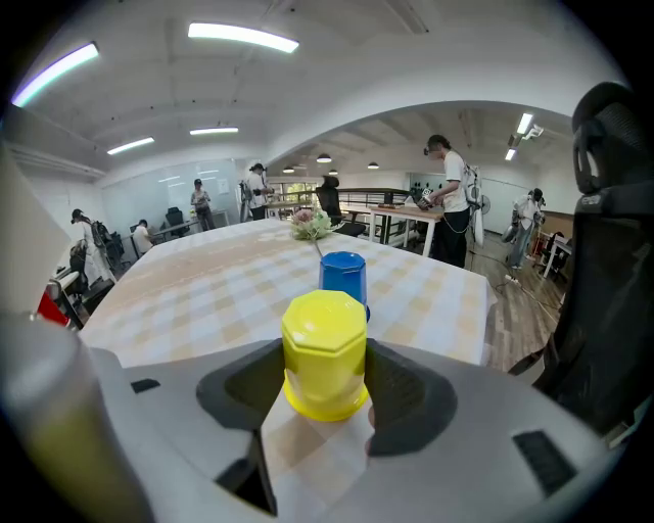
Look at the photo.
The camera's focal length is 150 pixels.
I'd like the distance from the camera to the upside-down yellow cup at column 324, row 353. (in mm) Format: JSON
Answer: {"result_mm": 79}
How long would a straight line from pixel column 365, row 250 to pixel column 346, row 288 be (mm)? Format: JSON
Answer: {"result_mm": 272}
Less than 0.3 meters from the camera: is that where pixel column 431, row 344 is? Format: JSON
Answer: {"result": true}
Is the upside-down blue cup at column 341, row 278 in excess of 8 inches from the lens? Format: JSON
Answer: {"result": false}
